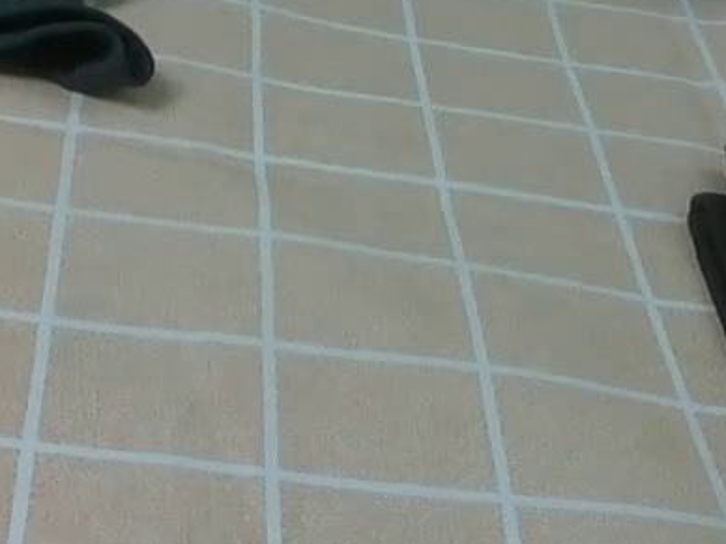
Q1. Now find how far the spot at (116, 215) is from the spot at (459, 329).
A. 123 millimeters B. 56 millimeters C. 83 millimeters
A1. C.

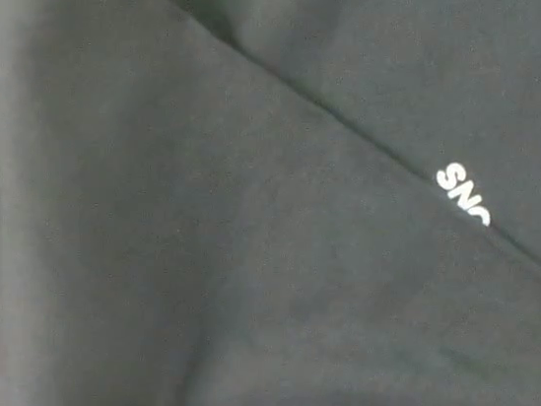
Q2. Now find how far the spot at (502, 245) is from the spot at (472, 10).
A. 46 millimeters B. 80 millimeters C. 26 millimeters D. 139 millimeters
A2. B.

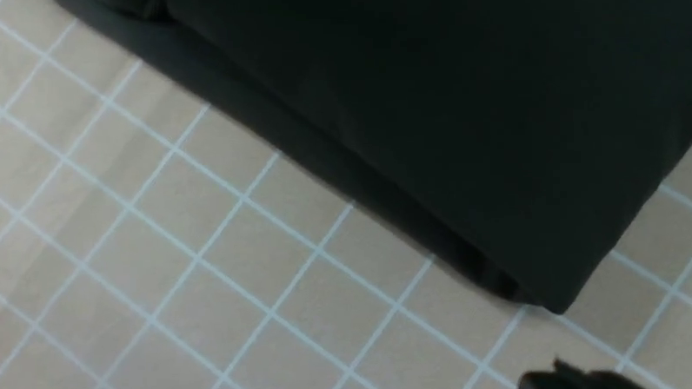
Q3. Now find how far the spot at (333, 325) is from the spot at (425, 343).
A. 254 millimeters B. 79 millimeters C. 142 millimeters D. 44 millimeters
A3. D.

